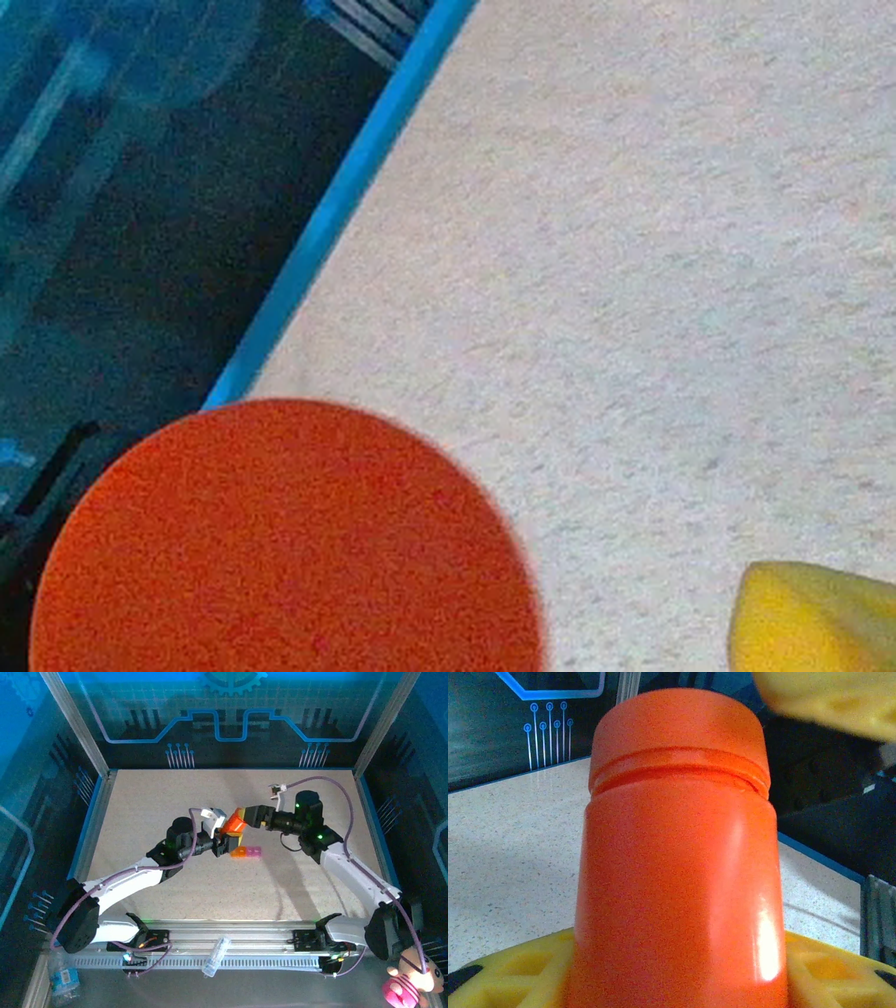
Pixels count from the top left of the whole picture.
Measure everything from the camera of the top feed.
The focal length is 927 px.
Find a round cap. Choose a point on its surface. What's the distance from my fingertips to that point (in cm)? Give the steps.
Where the fingertips would meet: pixel (328, 611), depth ≈ 9.3 cm
Round cap: pixel (284, 614), depth ≈ 9.0 cm
Forward = object depth − fingertip depth = 9.0 − 9.3 = -0.3 cm
Right of the fingertips ≈ -0.4 cm
Down from the fingertips ≈ -0.1 cm
Distance = √(forward² + right² + down²) = √((-0.3)² + (-0.4)² + (-0.1)²) = 0.5 cm
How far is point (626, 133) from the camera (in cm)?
53.2
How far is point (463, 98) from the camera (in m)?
0.69
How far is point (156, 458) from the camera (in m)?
0.10
